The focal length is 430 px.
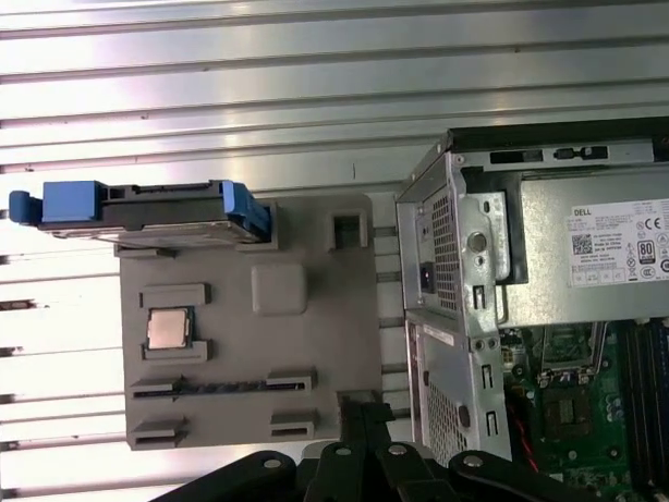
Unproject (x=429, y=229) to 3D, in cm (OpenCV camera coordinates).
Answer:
(7.2, -1.6, 32.5)

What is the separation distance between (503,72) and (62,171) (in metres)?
0.403

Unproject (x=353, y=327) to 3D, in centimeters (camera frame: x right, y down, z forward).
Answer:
(1.6, 6.5, 36.9)

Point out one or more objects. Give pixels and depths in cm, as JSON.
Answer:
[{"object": "grey plate", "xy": [316, 316], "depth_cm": 36.8}]

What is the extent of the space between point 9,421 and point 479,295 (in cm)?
40.5

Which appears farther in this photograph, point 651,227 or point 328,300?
point 328,300

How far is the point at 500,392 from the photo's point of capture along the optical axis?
20.5 cm

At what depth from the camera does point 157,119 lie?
0.382m

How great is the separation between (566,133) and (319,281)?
0.719ft

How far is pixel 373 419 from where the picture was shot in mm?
145

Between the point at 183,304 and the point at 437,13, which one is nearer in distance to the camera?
the point at 183,304

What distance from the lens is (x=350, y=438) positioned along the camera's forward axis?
130 mm

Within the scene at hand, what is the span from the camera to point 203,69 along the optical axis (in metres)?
0.385

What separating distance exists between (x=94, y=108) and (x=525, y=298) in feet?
1.252

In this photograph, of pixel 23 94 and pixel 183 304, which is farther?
pixel 23 94

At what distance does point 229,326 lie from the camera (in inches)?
14.35

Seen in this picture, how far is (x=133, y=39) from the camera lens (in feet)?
1.263

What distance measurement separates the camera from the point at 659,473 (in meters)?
0.348
